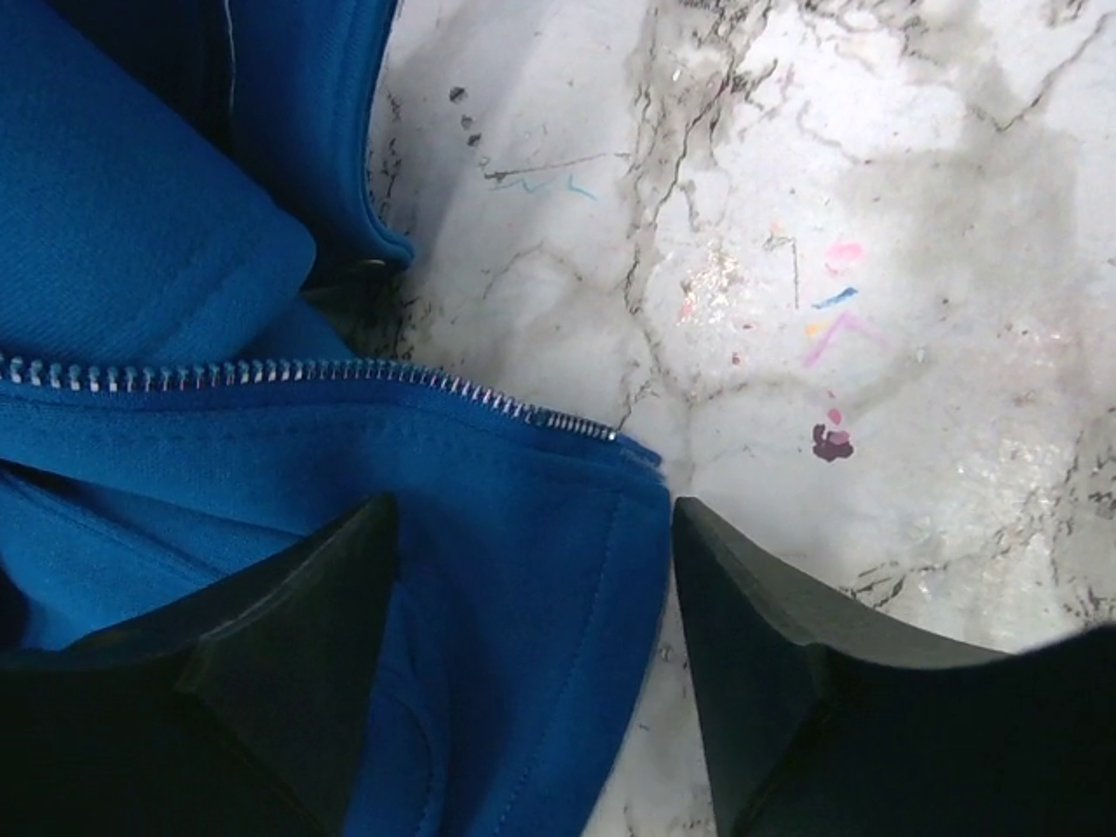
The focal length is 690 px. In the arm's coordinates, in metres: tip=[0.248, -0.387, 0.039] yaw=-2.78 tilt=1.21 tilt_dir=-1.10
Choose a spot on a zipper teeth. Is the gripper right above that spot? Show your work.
Zipper teeth: at (32, 374)
Spot straight below the gripper: (532, 513)
Gap right in the picture ≈ -0.055 m
Gap up in the picture ≈ 0.010 m
Picture right, in the arm's axes = (cos(yaw), sin(yaw)) = (cos(-2.78), sin(-2.78)) = (-0.935, -0.354)
Picture up, in the arm's axes = (-sin(yaw), cos(yaw)) = (0.354, -0.935)
Move = gap right × picture right + gap up × picture up = -0.055 × (-0.935, -0.354) + 0.010 × (0.354, -0.935) = (0.055, 0.010) m
New position = tip + move = (0.248, -0.387) + (0.055, 0.010) = (0.303, -0.377) m
Length of the move = √(0.055² + 0.010²) = 0.056 m
Lined up (within 0.02 m)? 0.056 ≥ 0.02, so no
